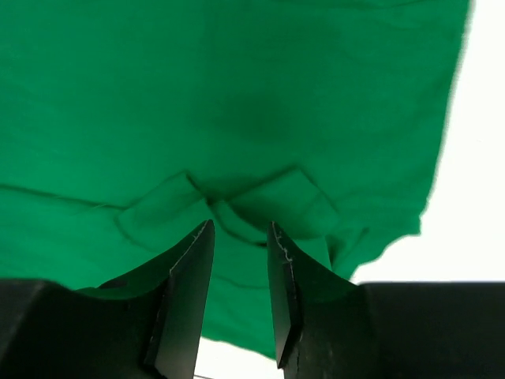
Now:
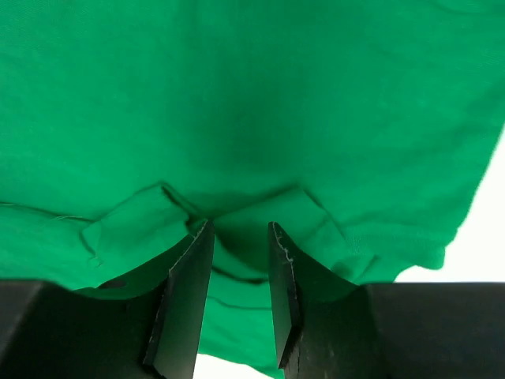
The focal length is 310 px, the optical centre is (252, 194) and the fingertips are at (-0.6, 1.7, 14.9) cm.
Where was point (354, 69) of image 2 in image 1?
[331, 71]
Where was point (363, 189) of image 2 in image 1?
[347, 167]
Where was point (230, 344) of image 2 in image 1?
[242, 328]
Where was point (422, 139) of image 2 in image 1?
[388, 124]
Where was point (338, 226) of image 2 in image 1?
[330, 201]
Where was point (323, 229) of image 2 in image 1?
[318, 204]
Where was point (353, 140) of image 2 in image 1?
[336, 127]
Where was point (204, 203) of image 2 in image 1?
[220, 186]
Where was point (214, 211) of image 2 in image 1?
[228, 192]
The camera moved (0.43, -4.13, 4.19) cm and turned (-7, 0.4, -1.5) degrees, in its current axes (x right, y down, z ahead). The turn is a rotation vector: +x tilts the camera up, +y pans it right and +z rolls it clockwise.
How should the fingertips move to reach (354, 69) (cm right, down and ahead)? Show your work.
Same point in image 1: (331, 71)
Lens distortion: small
Corrected for the turn = (331, 71) rotated by (7, -0.4, 1.5) degrees = (337, 27)
Shift in y = 27 - 69 = -42 px
Pixels from centre = 27 - 194 = -167 px
Depth = (focal length * move down - pixels from centre * move ahead) / shift = (310 * (-4.13) - (-167) * 4.19) / (-42) = (-1280.3 - (-699.73)) / (-42) = -580.57 / (-42) = 13.8 cm
Right of the camera = (x - centre x) * depth / focal length = (354 - 252) * 13.8 / 310 = 4.5 cm
Down from the camera = (y - centre y) * depth / focal length = (69 - 194) * 13.8 / 310 = -5.6 cm
From the fingertips = (right, down, depth) - fingertips = (4.5, -5.6, 13.8) - (-0.6, 1.7, 14.9) = (5.1, -7.3, -1.1) cm
Would closing now pinch that exact spot? no
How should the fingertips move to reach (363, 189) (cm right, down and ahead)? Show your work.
Same point in image 1: (347, 167)
Lens distortion: small
Corrected for the turn = (347, 167) rotated by (7, -0.4, 1.5) degrees = (347, 131)
Shift in y = 131 - 189 = -58 px
Pixels from centre = 131 - 194 = -63 px
Depth = (focal length * move down - pixels from centre * move ahead) / shift = (310 * (-4.13) - (-63) * 4.19) / (-58) = (-1280.3 - (-263.97)) / (-58) = -1016.33 / (-58) = 17.5 cm
Right of the camera = (x - centre x) * depth / focal length = (363 - 252) * 17.5 / 310 = 6.3 cm
Down from the camera = (y - centre y) * depth / focal length = (189 - 194) * 17.5 / 310 = -0.3 cm
From the fingertips = (right, down, depth) - fingertips = (6.3, -0.3, 17.5) - (-0.6, 1.7, 14.9) = (6.9, -2.0, 2.6) cm
Would closing now pinch that exact spot? no
